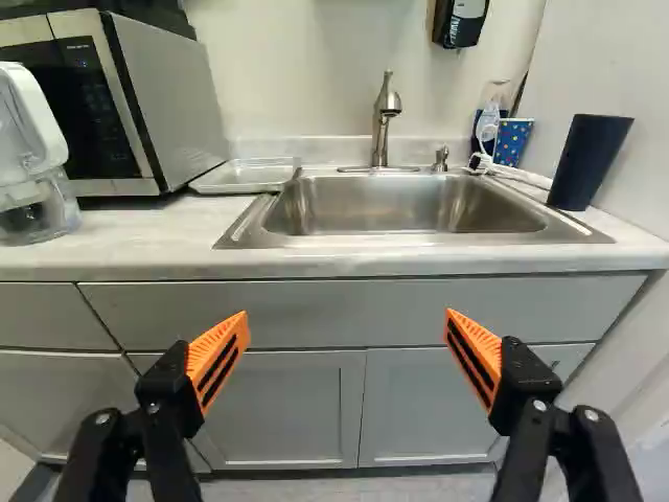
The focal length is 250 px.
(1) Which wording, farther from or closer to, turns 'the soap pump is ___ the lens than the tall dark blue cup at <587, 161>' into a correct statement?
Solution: farther from
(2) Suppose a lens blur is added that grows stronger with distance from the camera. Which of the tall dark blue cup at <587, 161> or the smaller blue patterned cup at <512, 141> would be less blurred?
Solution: the tall dark blue cup
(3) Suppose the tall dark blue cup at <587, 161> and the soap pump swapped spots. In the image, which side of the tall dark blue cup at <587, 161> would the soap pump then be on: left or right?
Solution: right
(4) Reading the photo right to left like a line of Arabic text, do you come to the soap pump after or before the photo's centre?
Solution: before
